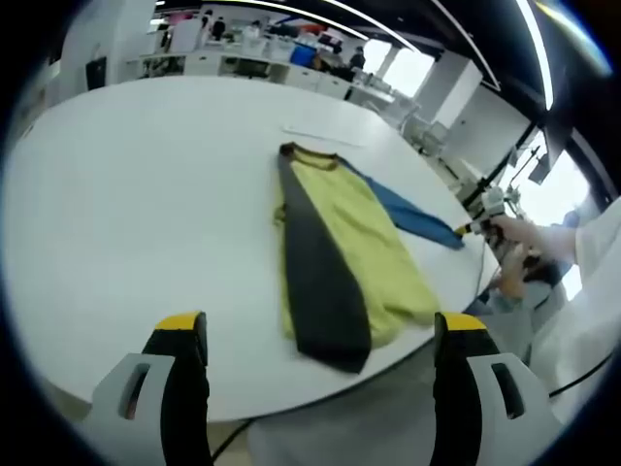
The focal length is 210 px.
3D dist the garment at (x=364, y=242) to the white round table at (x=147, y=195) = 0.380 metres.
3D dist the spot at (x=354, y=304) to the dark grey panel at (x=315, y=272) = 0.065 metres.
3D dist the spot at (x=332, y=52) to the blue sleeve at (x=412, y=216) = 4.919 metres.
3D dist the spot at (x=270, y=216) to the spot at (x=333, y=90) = 2.485 metres.
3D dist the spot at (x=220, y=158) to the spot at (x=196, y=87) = 0.557 metres.
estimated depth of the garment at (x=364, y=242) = 0.351 metres.
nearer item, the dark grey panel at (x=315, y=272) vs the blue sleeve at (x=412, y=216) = The dark grey panel.
